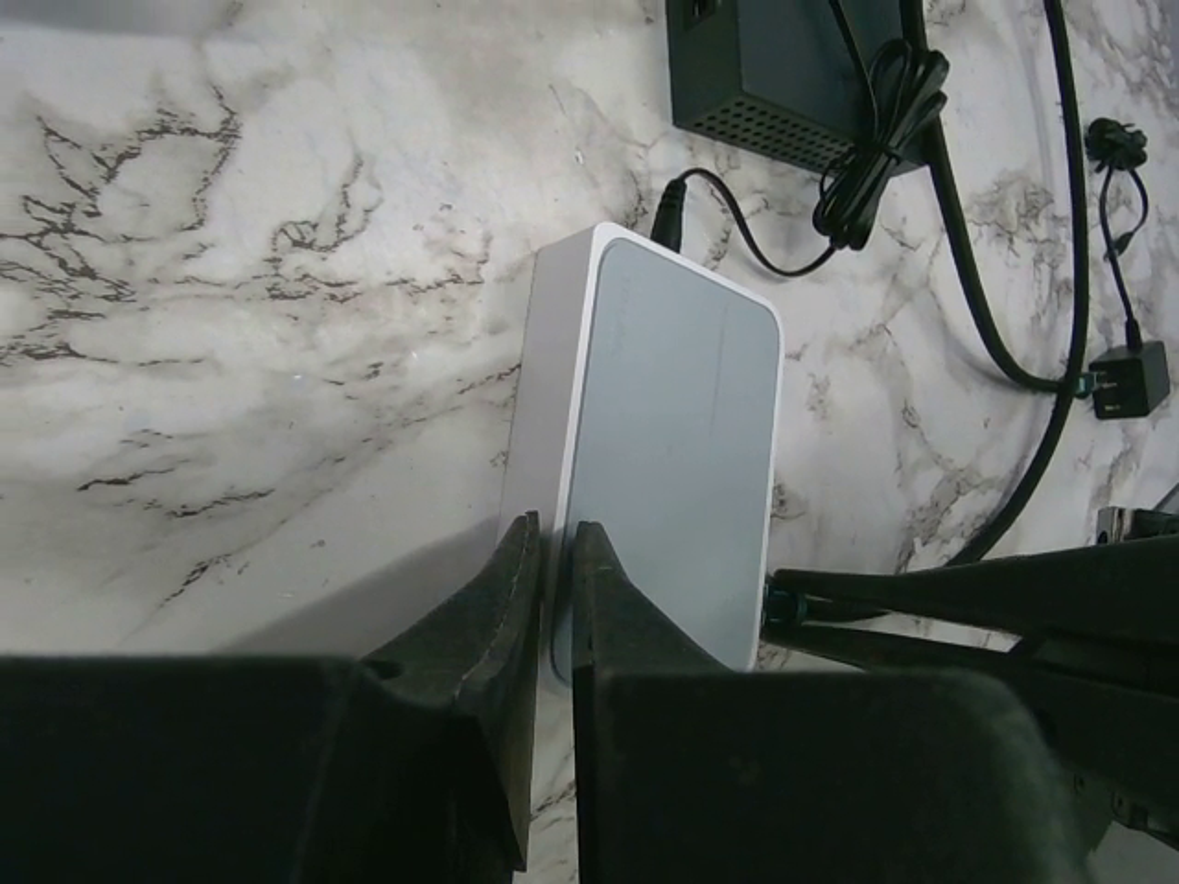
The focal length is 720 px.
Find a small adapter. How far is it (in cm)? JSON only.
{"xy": [1128, 378], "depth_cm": 40.4}
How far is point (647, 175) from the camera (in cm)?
19.8
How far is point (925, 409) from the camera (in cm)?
29.2
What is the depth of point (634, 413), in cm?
16.1
